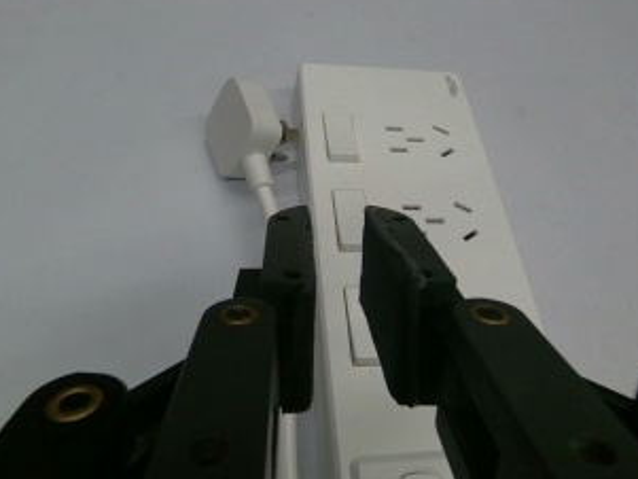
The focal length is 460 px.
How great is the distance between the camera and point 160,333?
178 millimetres

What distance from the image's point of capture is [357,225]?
0.186 metres

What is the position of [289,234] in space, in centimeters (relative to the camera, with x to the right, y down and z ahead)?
(-0.6, -0.1, 9.9)

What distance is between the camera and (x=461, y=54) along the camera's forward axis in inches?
11.56

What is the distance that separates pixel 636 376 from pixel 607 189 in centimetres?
10.3

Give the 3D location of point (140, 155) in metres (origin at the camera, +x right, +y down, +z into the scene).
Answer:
(-0.086, -0.040, 0.218)

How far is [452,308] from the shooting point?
78mm

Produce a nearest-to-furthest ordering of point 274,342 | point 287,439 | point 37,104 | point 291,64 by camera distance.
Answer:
point 274,342 < point 287,439 < point 37,104 < point 291,64

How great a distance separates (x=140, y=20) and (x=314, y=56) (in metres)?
0.104

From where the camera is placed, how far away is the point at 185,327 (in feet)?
0.595

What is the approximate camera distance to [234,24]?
10.84 inches

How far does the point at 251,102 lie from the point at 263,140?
0.017 m

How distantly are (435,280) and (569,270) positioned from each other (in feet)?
0.577

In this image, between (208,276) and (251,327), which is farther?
(208,276)

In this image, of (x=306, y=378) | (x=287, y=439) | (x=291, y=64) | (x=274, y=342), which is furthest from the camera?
(x=291, y=64)

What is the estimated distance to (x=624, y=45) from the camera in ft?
1.072

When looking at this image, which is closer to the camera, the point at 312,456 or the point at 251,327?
the point at 251,327

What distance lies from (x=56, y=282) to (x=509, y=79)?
0.901ft

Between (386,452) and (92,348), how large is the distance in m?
0.114

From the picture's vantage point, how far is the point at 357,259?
180 mm

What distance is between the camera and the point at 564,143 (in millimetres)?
268

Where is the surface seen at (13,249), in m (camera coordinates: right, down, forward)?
(-0.126, 0.004, 0.185)
